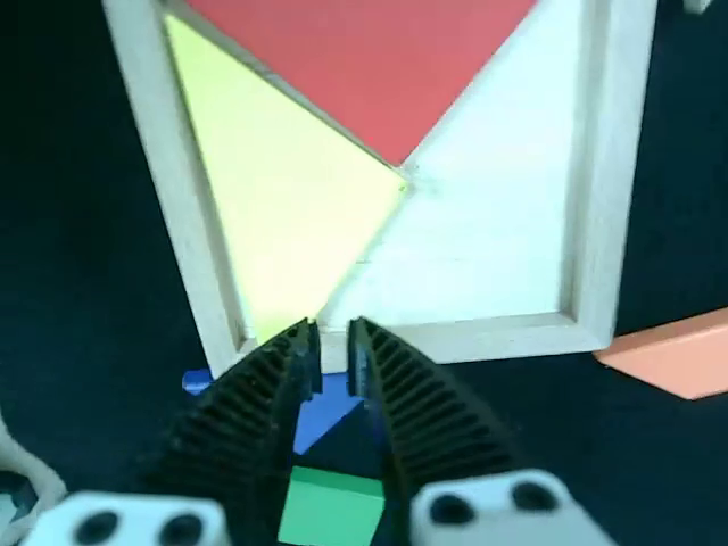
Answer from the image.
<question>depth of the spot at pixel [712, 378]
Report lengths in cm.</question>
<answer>17.2 centimeters.</answer>
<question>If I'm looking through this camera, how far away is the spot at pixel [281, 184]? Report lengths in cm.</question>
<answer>13.8 centimeters.</answer>
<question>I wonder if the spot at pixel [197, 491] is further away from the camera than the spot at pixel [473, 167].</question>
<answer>Nope.</answer>
